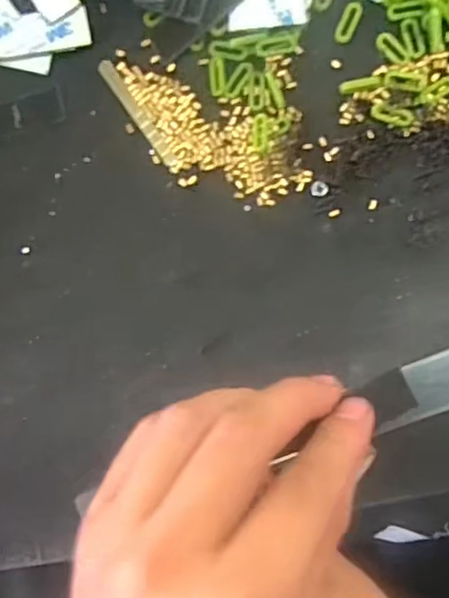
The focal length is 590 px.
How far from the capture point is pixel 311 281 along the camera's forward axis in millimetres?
292

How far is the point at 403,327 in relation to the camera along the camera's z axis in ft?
0.93

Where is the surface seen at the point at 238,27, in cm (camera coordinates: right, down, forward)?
(0.7, -13.1, 30.1)

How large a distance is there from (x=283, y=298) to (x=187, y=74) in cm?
12.3

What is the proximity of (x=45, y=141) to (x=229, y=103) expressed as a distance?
98 millimetres

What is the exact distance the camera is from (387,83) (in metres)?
0.29

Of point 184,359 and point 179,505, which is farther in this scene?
point 184,359

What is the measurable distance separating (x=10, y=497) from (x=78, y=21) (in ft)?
0.81

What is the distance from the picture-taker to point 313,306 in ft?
0.95

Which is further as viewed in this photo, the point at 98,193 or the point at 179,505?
the point at 98,193

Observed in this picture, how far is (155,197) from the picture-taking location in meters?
0.31

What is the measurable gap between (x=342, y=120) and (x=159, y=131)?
0.298ft

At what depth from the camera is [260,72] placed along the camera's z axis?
11.99 inches

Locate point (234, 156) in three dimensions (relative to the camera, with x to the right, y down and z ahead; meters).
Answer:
(0.005, -0.070, 0.302)

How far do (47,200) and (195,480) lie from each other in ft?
0.64

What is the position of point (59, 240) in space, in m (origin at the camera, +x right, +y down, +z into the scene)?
(-0.086, -0.030, 0.312)

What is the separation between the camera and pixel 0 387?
30.9cm

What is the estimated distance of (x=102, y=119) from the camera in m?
0.31

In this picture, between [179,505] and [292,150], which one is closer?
[179,505]

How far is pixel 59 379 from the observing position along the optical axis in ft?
1.00

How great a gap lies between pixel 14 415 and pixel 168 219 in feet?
0.43
